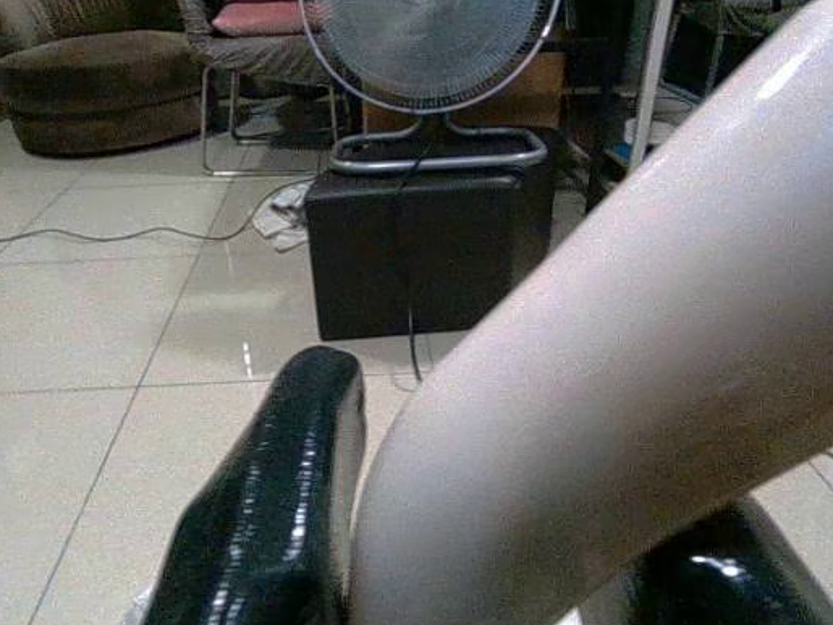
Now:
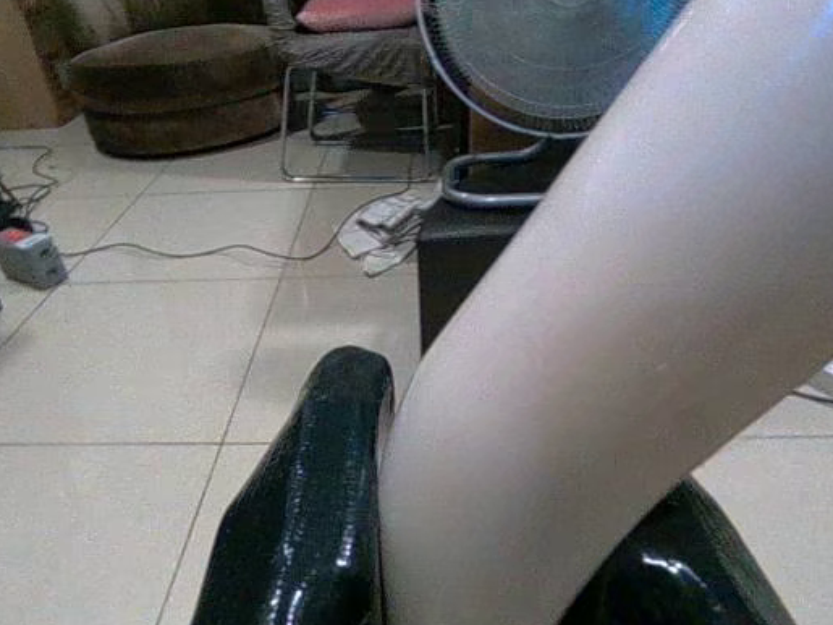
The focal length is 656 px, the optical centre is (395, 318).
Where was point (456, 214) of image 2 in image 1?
[342, 181]
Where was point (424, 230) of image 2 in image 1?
[310, 194]
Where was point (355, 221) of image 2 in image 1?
[267, 205]
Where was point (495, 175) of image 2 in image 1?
[380, 151]
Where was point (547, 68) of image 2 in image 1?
[410, 56]
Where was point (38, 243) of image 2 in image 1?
out of view
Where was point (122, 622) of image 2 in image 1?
[44, 528]
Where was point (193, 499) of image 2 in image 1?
[110, 431]
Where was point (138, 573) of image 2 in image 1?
[59, 490]
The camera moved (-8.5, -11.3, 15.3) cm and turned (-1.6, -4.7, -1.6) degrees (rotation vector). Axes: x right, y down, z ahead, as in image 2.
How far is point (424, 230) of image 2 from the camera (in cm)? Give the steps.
Match in image 1: (310, 194)
Lens distortion: small
Corrected for the turn = (310, 194) rotated by (1.6, 4.7, 1.6) degrees = (368, 174)
Parallax in x = 368 - 424 = -56 px
Pixels from centre = 368 - 395 = -27 px
Depth = (focal length * move right - pixels from centre * move ahead) / parallax = (656 * (-8.5) - (-27) * 15.3) / (-56) = (-5576 - (-413.1)) / (-56) = -5162.9 / (-56) = 92.2 cm
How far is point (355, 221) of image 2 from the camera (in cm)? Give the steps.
Match in image 1: (267, 205)
Lens distortion: small
Corrected for the turn = (267, 205) rotated by (1.6, 4.7, 1.6) degrees = (325, 185)
Parallax in y = 185 - 221 = -36 px
Pixels from centre = 185 - 318 = -133 px
Depth = (focal length * move down - pixels from centre * move ahead) / parallax = (656 * (-11.3) - (-133) * 15.3) / (-36) = (-7412.8 - (-2034.9)) / (-36) = -5377.9 / (-36) = 149.4 cm
